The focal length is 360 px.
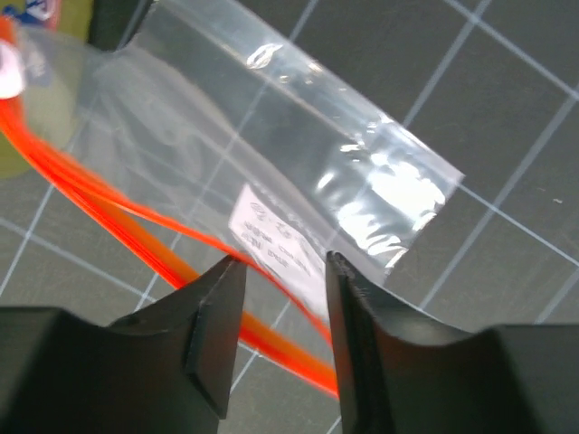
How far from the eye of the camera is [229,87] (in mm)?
266

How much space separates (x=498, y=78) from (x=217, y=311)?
29.0 centimetres

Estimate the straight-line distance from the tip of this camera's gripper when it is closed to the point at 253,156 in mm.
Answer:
146

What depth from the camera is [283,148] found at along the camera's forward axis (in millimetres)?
278

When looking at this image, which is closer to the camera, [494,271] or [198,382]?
[198,382]

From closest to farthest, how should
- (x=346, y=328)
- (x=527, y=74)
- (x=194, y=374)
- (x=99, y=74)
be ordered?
(x=194, y=374) < (x=346, y=328) < (x=99, y=74) < (x=527, y=74)

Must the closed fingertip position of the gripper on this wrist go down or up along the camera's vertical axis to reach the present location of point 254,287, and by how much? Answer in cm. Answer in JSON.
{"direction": "down", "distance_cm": 4.2}

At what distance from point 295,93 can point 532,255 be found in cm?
24.7

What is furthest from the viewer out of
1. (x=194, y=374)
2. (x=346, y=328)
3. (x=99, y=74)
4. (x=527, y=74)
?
(x=527, y=74)

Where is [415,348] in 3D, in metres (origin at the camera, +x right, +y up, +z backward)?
(0.015, -0.016, -0.043)

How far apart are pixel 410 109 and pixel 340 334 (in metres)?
0.225

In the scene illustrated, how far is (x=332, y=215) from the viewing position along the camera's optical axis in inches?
11.47

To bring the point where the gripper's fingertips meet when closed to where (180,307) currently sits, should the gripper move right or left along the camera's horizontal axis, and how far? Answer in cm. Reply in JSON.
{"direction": "left", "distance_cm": 2.3}

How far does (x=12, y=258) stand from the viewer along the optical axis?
0.941ft

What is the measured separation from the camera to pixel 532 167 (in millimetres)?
290

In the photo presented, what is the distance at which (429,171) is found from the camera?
28.7 cm

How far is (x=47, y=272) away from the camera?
291mm

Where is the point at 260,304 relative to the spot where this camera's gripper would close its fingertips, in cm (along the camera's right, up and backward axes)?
(-2.4, -5.7, -15.6)

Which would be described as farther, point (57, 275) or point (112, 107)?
point (57, 275)

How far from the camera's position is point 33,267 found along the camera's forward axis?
0.949 feet

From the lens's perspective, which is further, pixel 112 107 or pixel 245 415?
pixel 245 415

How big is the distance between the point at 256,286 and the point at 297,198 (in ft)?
0.272

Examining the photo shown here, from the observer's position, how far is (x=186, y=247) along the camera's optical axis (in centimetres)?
29.2

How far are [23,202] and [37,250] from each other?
4.0 cm

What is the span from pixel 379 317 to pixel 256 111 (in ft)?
0.727

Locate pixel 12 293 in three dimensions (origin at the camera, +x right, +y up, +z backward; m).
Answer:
(-0.233, -0.064, -0.293)

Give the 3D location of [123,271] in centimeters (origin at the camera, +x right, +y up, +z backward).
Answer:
(-13.9, -4.6, -29.3)
